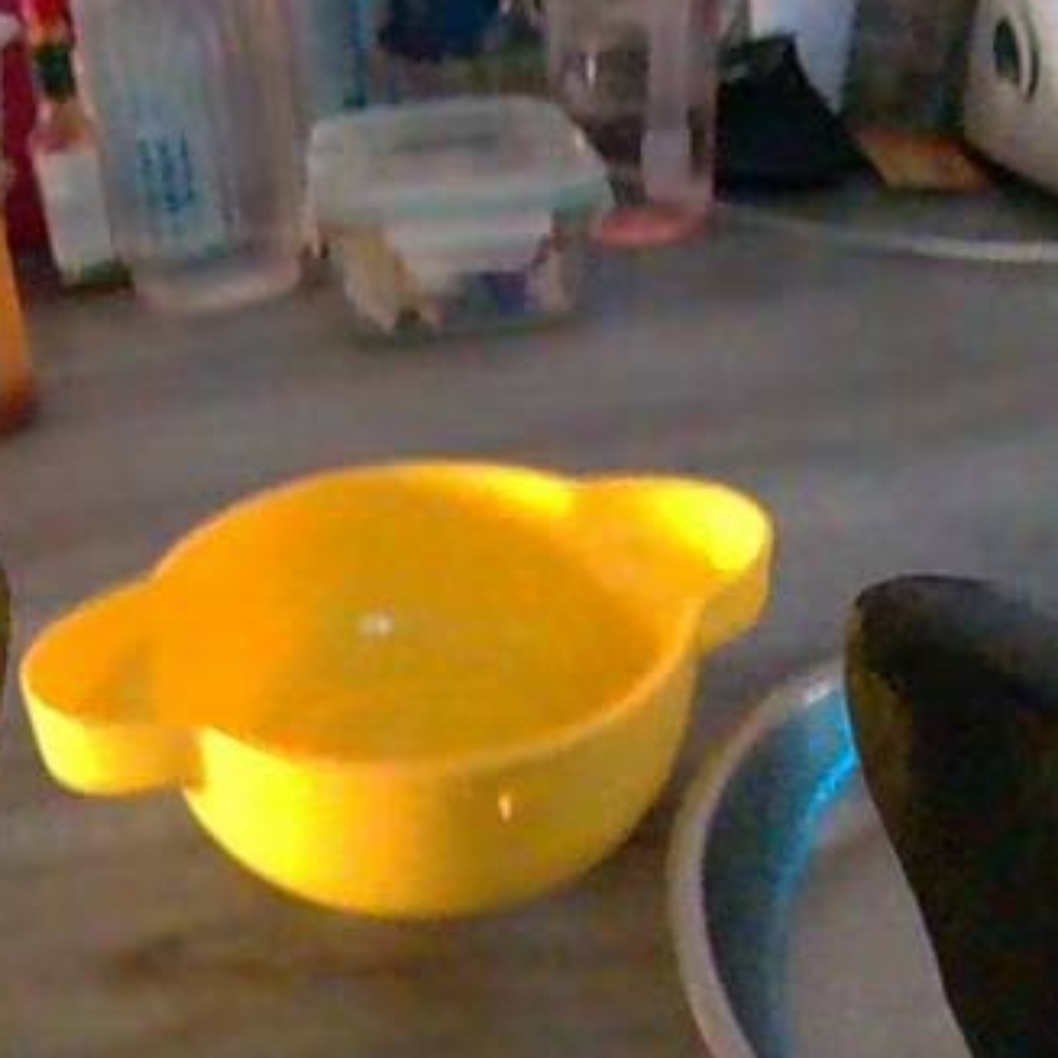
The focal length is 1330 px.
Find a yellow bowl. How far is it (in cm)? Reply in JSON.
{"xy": [402, 677], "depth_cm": 28.0}
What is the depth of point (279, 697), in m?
0.27
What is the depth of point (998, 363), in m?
0.44
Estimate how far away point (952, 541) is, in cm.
34.2
